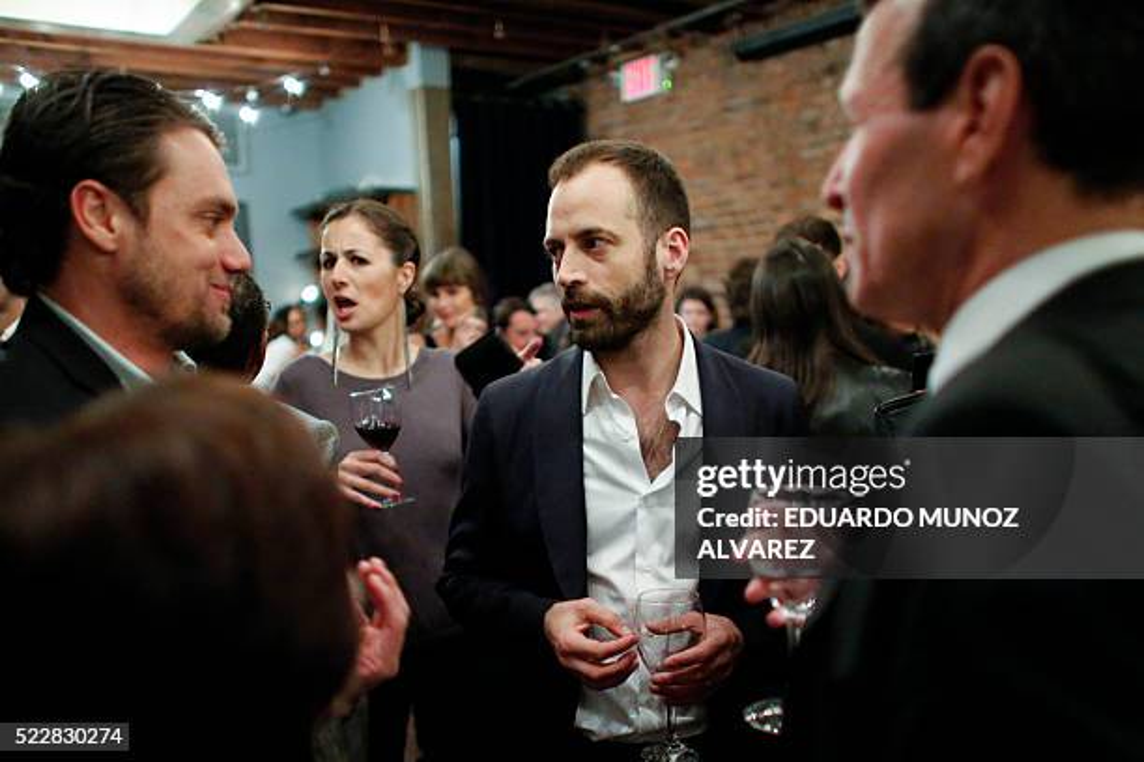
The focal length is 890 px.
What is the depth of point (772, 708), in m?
1.504
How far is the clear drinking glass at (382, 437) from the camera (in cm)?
212.1
